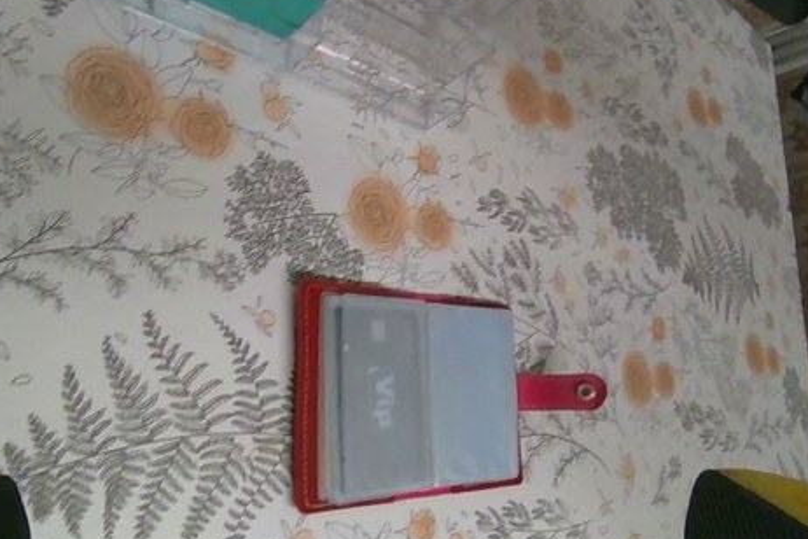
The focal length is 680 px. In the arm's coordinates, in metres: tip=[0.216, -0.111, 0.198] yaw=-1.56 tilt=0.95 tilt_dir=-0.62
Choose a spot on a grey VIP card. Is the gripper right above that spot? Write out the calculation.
Grey VIP card: pixel (371, 394)
Spot straight below the gripper: (11, 466)
Offset right in the picture ≈ 0.154 m
Offset up in the picture ≈ 0.028 m
Picture right, in the arm's axes = (cos(yaw), sin(yaw)) = (cos(-1.56), sin(-1.56)) = (0.011, -1.000)
Picture up, in the arm's axes = (-sin(yaw), cos(yaw)) = (1.000, 0.011)
Move = offset right × picture right + offset up × picture up = 0.154 × (0.011, -1.000) + 0.028 × (1.000, 0.011) = (0.030, -0.154) m
Target = tip + move = (0.216, -0.111) + (0.030, -0.154) = (0.246, -0.265) m
Length of the move = √(0.030² + (-0.154)²) = 0.157 m
Lined up (within 0.02 m)? 0.157 ≥ 0.02, so no
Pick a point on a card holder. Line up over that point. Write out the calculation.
Card holder: pixel (471, 378)
Spot straight below the gripper: (11, 466)
Offset right in the picture ≈ 0.224 m
Offset up in the picture ≈ 0.039 m
Picture right, in the arm's axes = (cos(yaw), sin(yaw)) = (cos(-1.56), sin(-1.56)) = (0.011, -1.000)
Picture up, in the arm's axes = (-sin(yaw), cos(yaw)) = (1.000, 0.011)
Move = offset right × picture right + offset up × picture up = 0.224 × (0.011, -1.000) + 0.039 × (1.000, 0.011) = (0.041, -0.224) m
Target = tip + move = (0.216, -0.111) + (0.041, -0.224) = (0.257, -0.335) m
Length of the move = √(0.041² + (-0.224)²) = 0.228 m
Lined up to begin with (within 0.02 m)? 0.228 ≥ 0.02, so no
